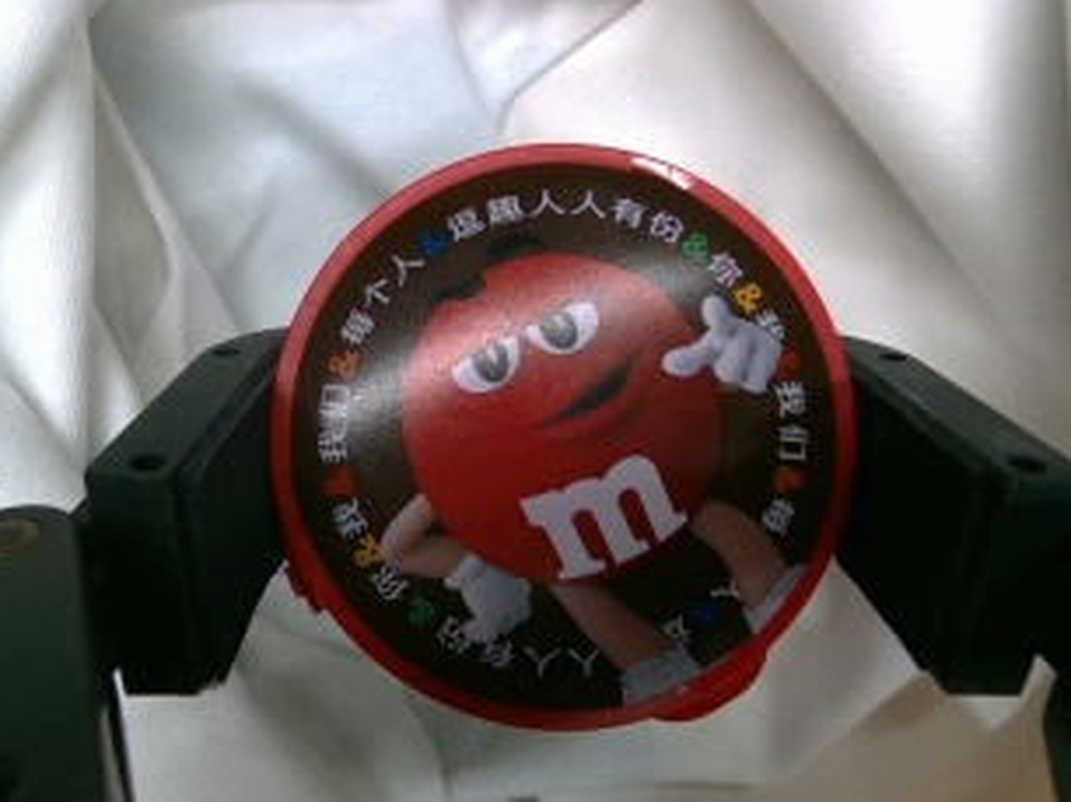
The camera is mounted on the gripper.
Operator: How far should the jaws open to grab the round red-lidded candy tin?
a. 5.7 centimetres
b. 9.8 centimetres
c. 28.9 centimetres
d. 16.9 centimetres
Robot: a. 5.7 centimetres
